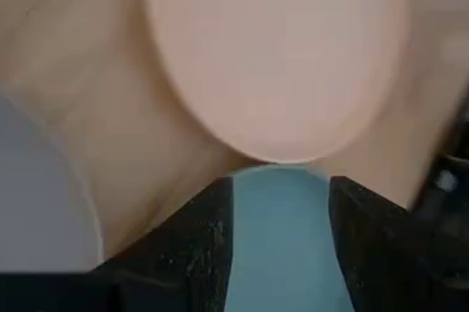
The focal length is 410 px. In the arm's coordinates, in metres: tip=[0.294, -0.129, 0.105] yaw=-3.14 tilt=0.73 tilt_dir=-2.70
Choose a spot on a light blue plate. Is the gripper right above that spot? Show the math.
Light blue plate: at (289, 305)
Where the gripper would land: (123, 153)
Gap right in the image ~ 0.115 m
Gap up in the image ~ -0.116 m
Image right, in the arm's axes = (cos(yaw), sin(yaw)) = (cos(-3.14), sin(-3.14)) = (-1.000, -0.002)
Image up, in the arm's axes = (-sin(yaw), cos(yaw)) = (0.002, -1.000)
Move = gap right * image right + gap up * image up = 0.115 * (-1.000, -0.002) + (-0.116) * (0.002, -1.000) = (-0.115, 0.116) m
New position = tip + move = (0.294, -0.129) + (-0.115, 0.116) = (0.179, -0.013) m
Length of the move = sqrt((-0.115)**2 + 0.116**2) = 0.163 m
Lined up (within 0.02 m)? 0.163 >= 0.02, so no
